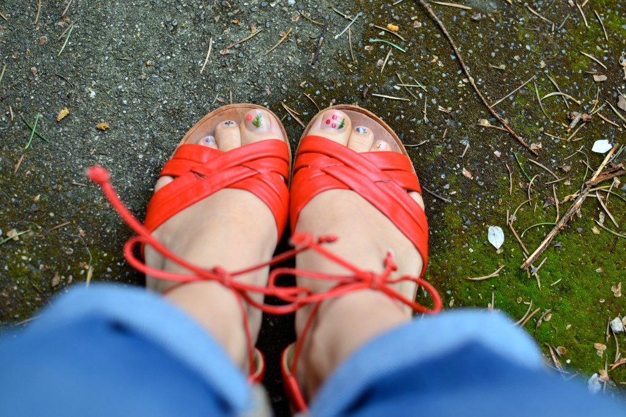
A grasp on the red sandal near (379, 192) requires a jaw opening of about 9.3 centimetres.
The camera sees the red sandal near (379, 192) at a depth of 39.4 centimetres.
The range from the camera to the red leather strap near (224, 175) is 38.7 centimetres.
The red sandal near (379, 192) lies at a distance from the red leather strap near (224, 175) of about 10.5 centimetres.
